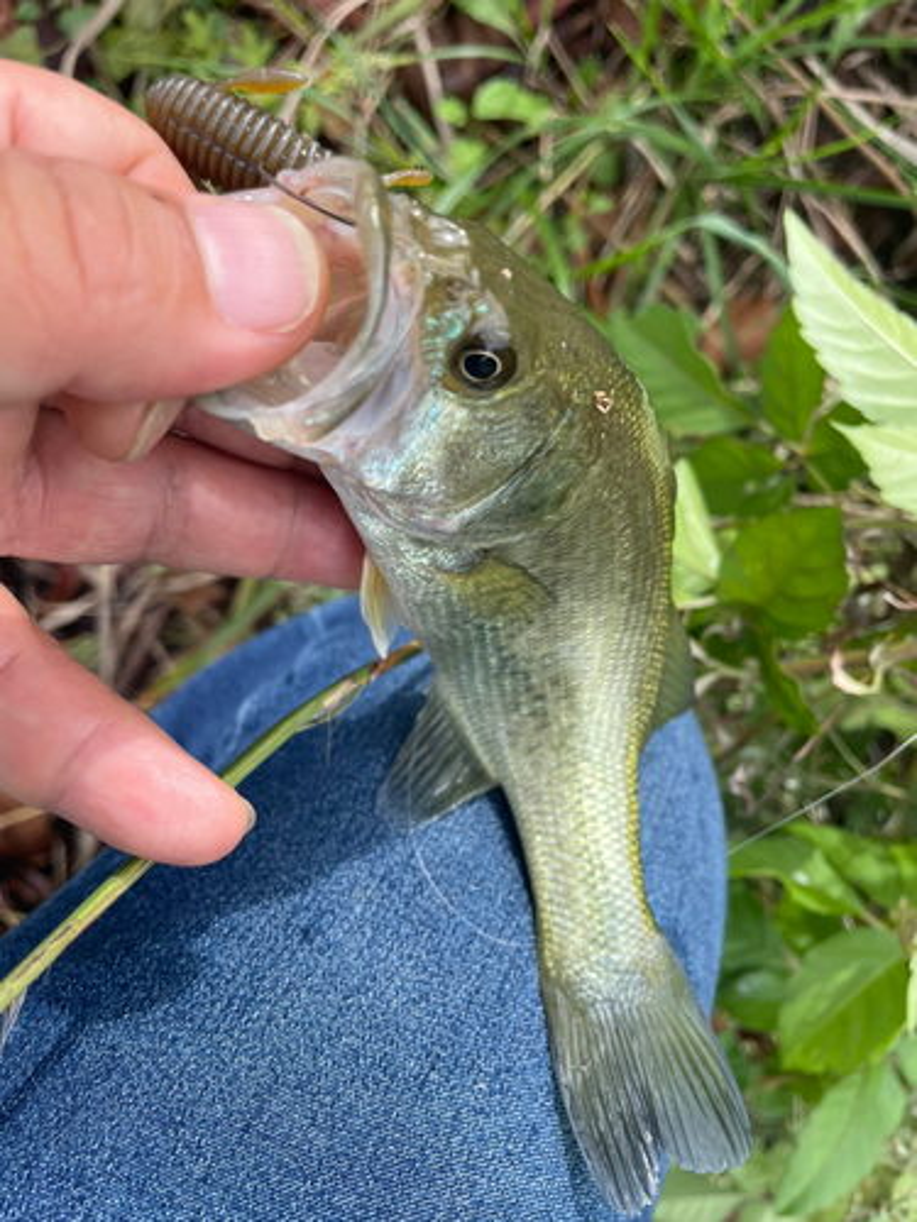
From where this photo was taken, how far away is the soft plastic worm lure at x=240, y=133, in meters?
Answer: About 0.18 m.
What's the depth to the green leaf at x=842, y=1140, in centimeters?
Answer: About 23 cm.
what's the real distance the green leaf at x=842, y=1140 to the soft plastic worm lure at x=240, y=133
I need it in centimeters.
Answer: About 21 cm.
